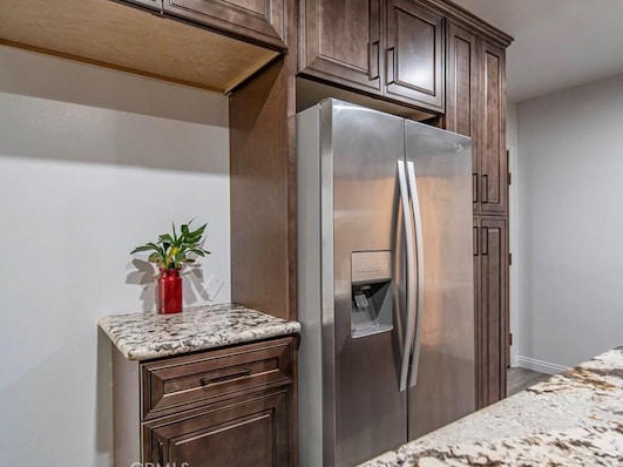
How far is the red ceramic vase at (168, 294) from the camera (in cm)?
166.3
